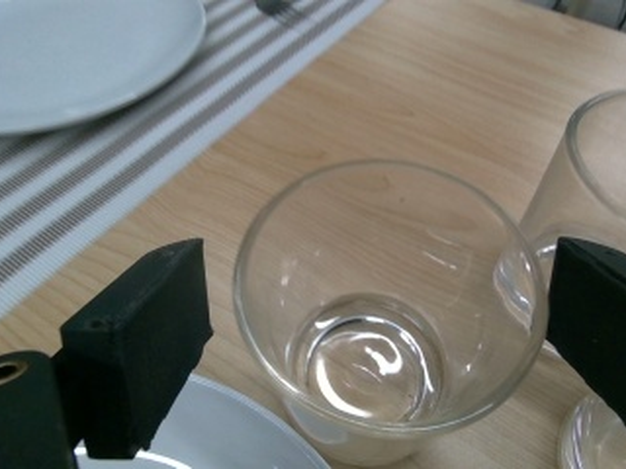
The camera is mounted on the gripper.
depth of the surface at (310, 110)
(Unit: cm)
26.5 cm
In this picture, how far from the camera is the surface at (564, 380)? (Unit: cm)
16.4 cm
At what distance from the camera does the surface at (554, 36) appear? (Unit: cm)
31.3 cm
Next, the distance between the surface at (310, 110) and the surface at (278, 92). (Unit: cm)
2.7 cm
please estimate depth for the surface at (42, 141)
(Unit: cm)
25.2 cm
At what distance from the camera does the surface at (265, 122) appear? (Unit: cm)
25.9 cm
